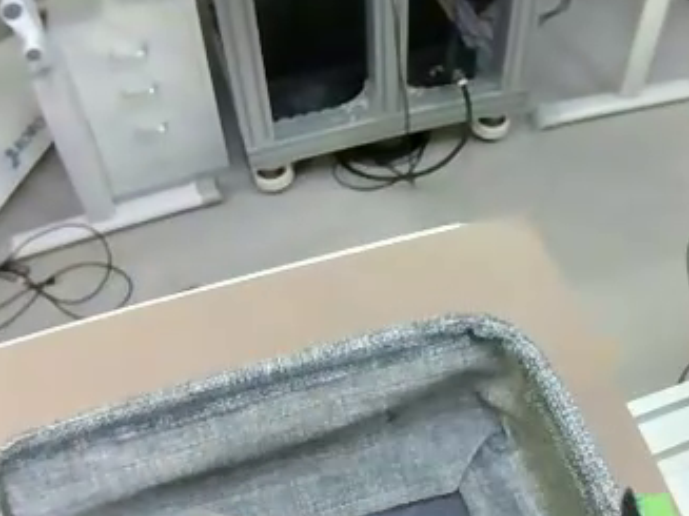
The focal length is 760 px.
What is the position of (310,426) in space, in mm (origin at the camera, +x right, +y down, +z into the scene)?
(-14, 65, 293)

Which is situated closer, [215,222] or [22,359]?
[22,359]

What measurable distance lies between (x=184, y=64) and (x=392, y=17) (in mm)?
397

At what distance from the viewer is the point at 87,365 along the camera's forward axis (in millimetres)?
377

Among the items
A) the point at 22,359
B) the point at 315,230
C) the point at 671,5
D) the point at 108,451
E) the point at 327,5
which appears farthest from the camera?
the point at 671,5

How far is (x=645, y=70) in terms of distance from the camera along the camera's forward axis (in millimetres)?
1693

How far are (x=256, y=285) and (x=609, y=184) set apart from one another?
1.36 m

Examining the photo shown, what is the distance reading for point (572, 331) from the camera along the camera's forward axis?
0.38 m

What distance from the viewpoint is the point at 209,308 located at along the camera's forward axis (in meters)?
0.40

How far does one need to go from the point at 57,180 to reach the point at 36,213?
100 millimetres

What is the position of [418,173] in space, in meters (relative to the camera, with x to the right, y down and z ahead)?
(0.155, -0.180, 1.612)

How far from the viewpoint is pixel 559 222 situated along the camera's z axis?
1538 millimetres

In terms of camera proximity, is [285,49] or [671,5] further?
[671,5]

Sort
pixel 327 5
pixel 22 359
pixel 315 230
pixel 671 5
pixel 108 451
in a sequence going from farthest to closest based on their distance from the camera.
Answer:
1. pixel 671 5
2. pixel 327 5
3. pixel 315 230
4. pixel 22 359
5. pixel 108 451

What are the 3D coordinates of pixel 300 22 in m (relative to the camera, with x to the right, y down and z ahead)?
(-0.104, -0.535, 1.676)

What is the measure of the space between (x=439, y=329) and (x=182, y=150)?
1.31 meters

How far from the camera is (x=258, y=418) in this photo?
0.939 ft

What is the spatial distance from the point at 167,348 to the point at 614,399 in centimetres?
22.6

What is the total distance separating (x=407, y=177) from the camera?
5.268 feet

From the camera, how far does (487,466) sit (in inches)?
12.72

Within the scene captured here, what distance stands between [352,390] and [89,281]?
1.24m

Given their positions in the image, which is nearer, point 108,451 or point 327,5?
point 108,451

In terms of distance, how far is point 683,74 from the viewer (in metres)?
1.84
